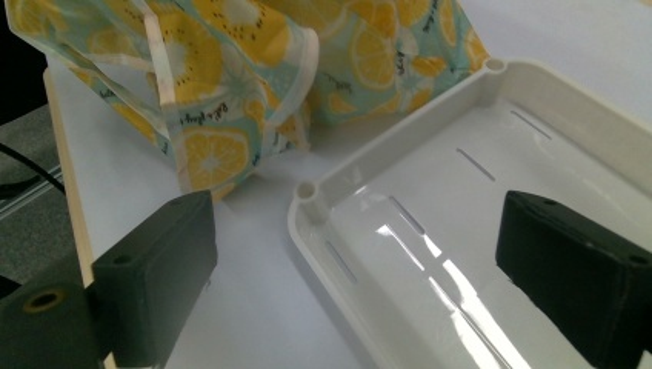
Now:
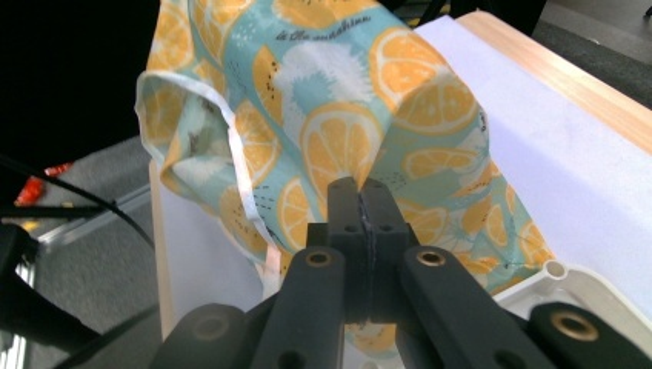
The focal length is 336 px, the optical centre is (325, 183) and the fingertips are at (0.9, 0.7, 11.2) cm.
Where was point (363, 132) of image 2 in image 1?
out of view
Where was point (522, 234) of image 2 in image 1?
[467, 37]
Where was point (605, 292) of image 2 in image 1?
[545, 76]
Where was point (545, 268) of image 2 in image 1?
[484, 65]
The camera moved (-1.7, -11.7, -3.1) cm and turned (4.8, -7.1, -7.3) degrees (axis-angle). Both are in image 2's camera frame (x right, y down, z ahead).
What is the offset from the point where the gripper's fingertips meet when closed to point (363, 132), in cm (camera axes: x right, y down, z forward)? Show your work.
Match in image 1: out of view, so can't triangulate
Estimated depth ≈ 11.5 cm
Right of the camera = (x - centre x) · depth / focal length = (363 - 325) · 11.5 / 336 = 1.3 cm
Down from the camera = (y - centre y) · depth / focal length = (132 - 183) · 11.5 / 336 = -1.7 cm
Offset = (right, down, depth) - fingertips = (1.3, -1.7, 11.5) - (0.9, 0.7, 11.2) = (0.4, -2.4, 0.3) cm
Would the fingertips close on that exact spot? no
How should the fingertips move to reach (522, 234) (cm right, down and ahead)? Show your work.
Match in image 1: (467, 37)
Lens distortion: small
Without the rotation = (467, 37) rotated by (-4.8, 7.1, 7.3) degrees = (530, 83)
Parallax in y = 83 - 234 = -151 px
Pixels from centre = 83 - 183 = -100 px
Depth = (focal length · move down - pixels from centre · move ahead) / parallax = (336 · (-11.7) - (-100) · (-3.1)) / (-151) = (-3931.2 - 310) / (-151) = -4241.2 / (-151) = 28.1 cm
Right of the camera = (x - centre x) · depth / focal length = (522 - 325) · 28.1 / 336 = 16.5 cm
Down from the camera = (y - centre y) · depth / focal length = (234 - 183) · 28.1 / 336 = 4.3 cm
Offset = (right, down, depth) - fingertips = (16.5, 4.3, 28.1) - (0.9, 0.7, 11.2) = (15.6, 3.6, 16.9) cm
Would the fingertips close on that exact spot? no
